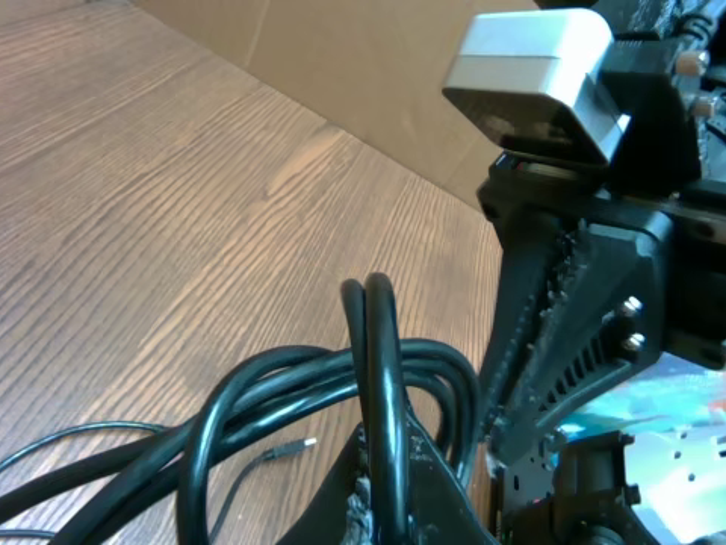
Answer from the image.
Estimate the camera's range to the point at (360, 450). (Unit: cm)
7.9 cm

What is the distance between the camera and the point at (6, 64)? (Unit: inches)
23.3 in

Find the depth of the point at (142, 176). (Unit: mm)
572 mm

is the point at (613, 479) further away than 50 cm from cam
no

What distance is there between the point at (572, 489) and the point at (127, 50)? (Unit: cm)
77.0 cm

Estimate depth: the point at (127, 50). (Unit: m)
0.713 m

